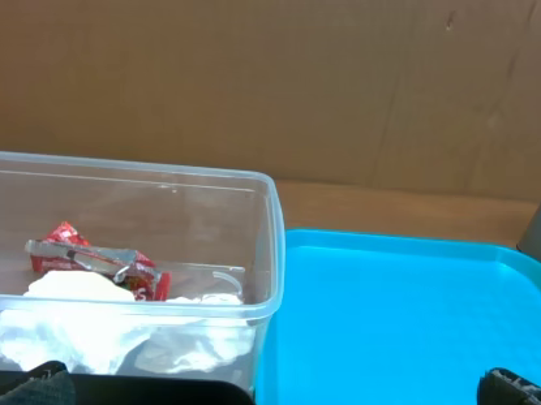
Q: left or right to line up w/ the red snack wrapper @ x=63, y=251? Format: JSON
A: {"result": "left"}
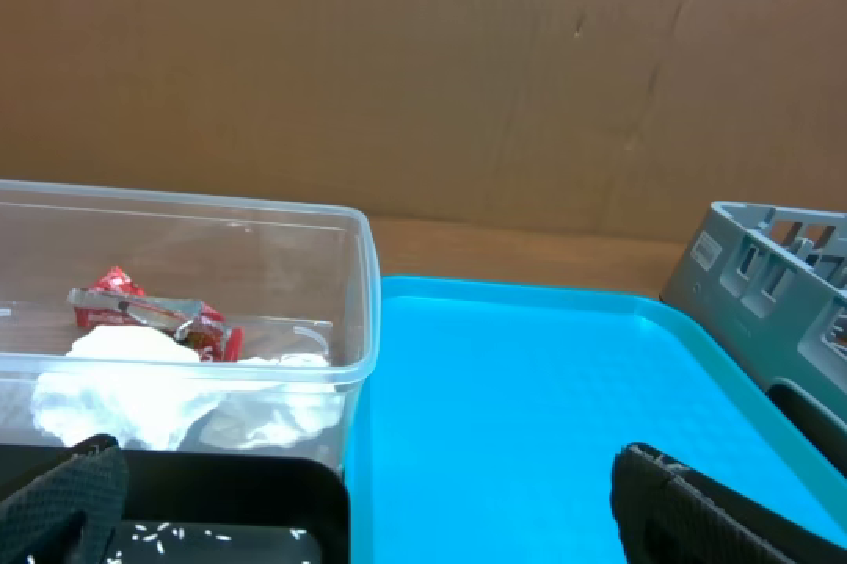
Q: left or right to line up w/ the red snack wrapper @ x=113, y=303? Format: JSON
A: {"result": "left"}
